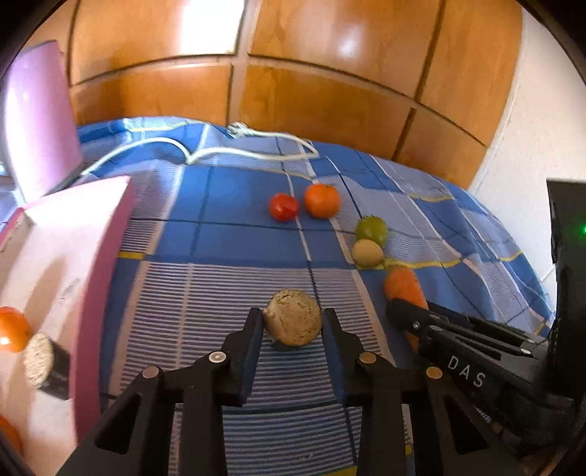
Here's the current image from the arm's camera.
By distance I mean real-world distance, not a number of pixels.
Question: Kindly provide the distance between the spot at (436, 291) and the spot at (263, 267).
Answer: Roughly 17.1 centimeters in a straight line.

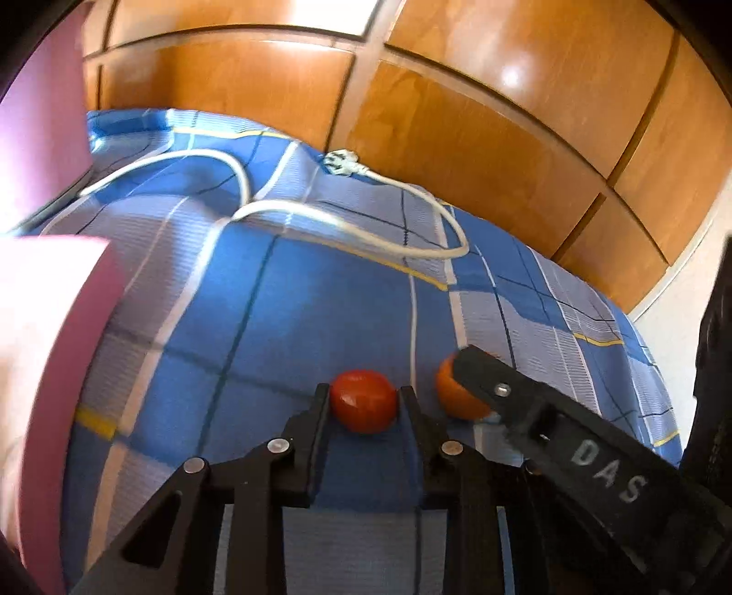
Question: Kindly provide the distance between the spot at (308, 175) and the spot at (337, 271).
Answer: Roughly 13.5 centimeters in a straight line.

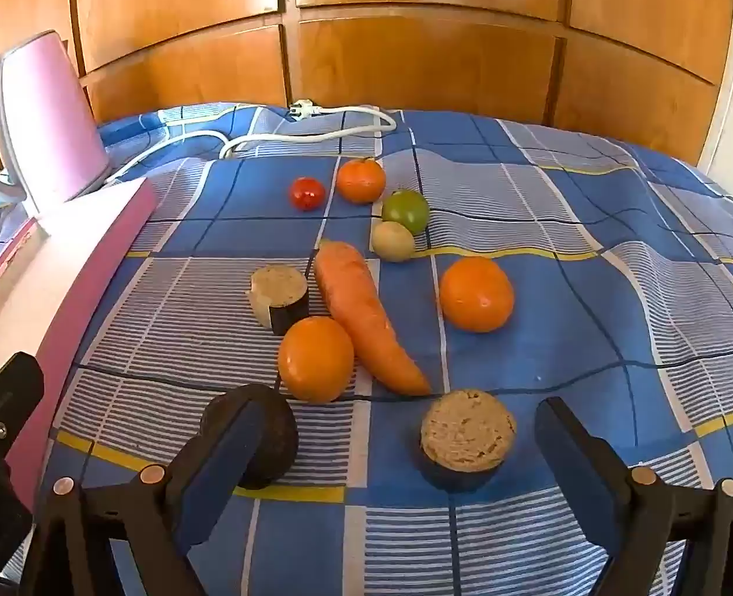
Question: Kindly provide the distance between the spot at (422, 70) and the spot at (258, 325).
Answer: Roughly 42.3 centimeters in a straight line.

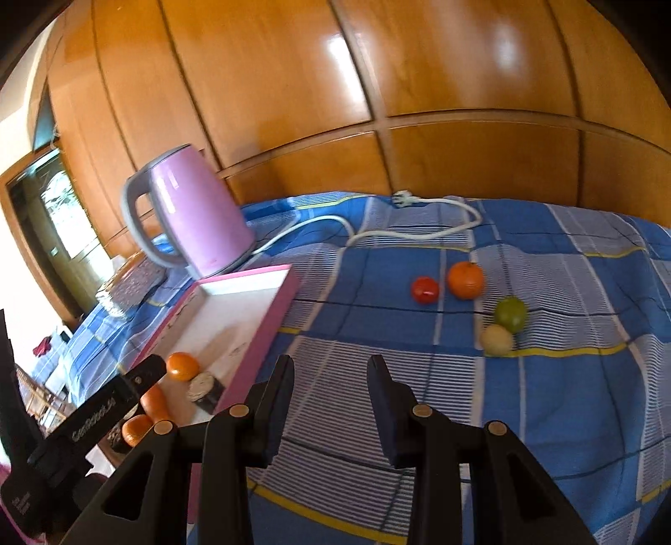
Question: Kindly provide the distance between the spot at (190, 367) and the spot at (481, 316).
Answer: Roughly 30.0 centimeters in a straight line.

